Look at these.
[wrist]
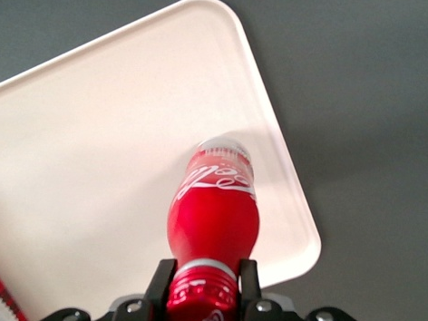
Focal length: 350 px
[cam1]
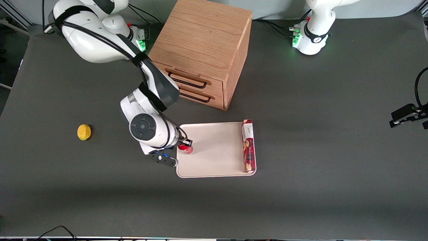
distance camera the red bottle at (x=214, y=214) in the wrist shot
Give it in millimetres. 171 millimetres.
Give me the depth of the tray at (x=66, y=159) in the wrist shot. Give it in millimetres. 317 millimetres.
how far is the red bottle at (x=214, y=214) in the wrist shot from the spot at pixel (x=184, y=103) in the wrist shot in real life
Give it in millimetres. 148 millimetres.
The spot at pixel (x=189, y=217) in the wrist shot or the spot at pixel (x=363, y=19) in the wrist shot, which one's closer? The spot at pixel (x=189, y=217) in the wrist shot.
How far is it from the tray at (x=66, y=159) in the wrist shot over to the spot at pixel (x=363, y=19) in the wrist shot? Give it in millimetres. 277 millimetres.
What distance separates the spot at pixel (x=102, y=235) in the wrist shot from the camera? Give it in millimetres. 336 millimetres.
